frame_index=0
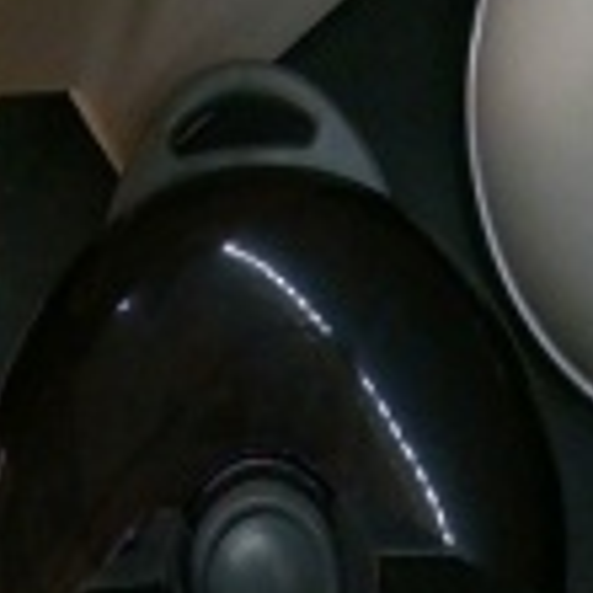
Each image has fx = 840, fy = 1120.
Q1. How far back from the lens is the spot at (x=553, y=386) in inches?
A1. approximately 8.7 inches

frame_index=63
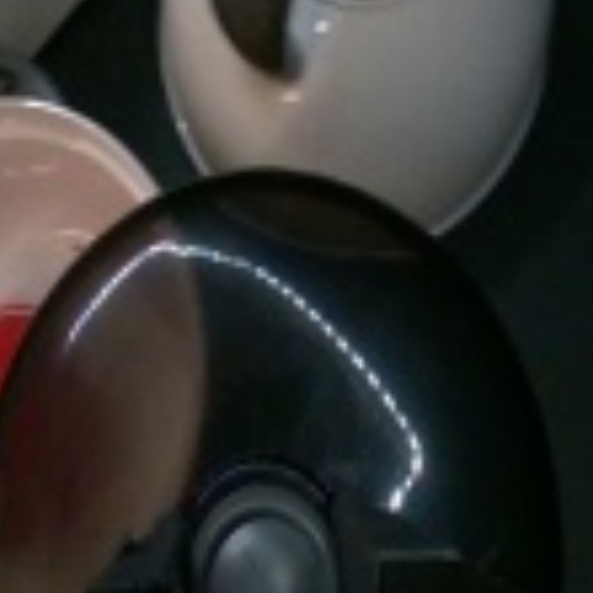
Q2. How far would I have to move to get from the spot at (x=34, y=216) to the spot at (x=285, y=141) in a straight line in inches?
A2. approximately 3.3 inches

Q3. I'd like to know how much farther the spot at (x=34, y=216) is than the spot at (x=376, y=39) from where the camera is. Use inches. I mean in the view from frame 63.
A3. approximately 1.5 inches

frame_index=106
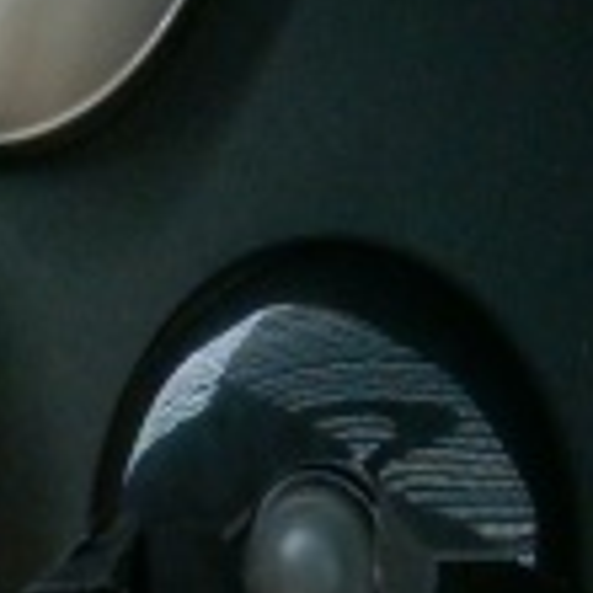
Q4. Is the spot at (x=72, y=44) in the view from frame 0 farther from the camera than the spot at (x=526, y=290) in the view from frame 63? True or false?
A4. false

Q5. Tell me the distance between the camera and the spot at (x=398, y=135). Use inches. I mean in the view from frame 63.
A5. approximately 9.3 inches

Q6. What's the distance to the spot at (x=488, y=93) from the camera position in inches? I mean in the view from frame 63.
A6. approximately 9.5 inches

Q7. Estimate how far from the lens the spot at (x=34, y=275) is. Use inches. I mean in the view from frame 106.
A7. approximately 8.5 inches

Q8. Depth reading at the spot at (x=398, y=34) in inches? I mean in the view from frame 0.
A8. approximately 9.0 inches

